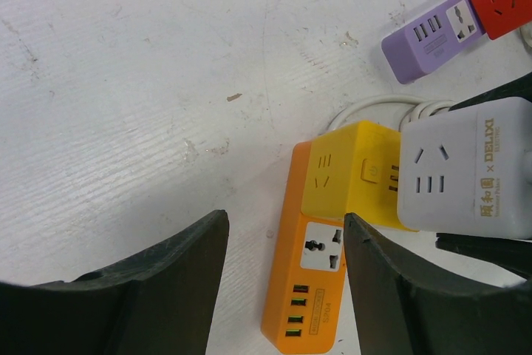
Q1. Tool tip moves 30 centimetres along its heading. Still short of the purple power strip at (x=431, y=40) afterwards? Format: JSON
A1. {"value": false}

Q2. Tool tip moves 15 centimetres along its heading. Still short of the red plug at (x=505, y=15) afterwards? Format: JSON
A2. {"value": true}

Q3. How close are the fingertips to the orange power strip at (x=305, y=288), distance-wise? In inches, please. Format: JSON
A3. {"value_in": 4.1}

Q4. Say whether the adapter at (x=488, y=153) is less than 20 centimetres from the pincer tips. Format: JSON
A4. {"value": true}

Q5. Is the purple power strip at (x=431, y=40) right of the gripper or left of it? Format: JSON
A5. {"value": "right"}

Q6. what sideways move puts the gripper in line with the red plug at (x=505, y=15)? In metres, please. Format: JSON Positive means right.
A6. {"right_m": 0.202}

